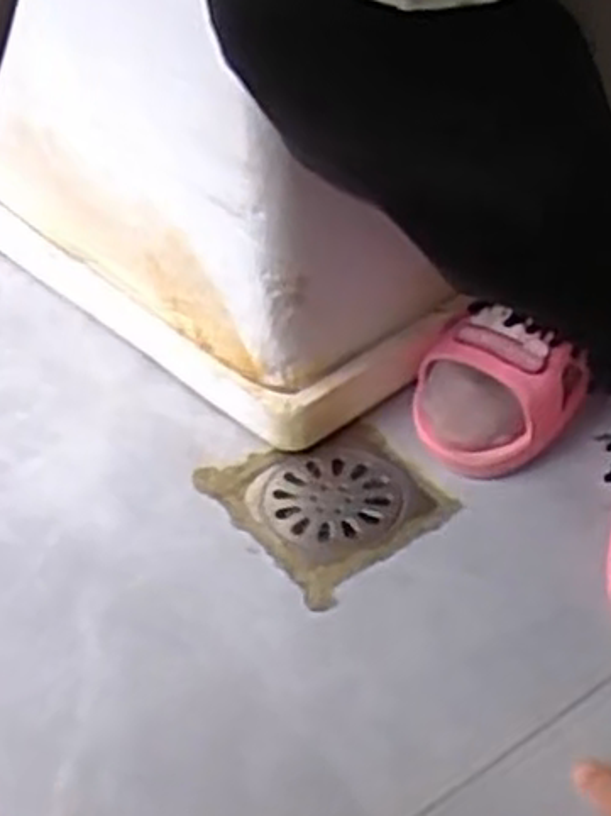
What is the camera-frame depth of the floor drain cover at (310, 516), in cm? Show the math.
Edge pixels: (197, 468), (329, 609)
True span across the line of sight ≈ 10.9 cm
Span in the image = √((329 − 197)² + (609 − 468)²) = 193 px
Focal length ≈ 1180 px
Depth = focal length × true span ÷ span in the image = 1180 × 10.9 ÷ 193 = 66.6 cm
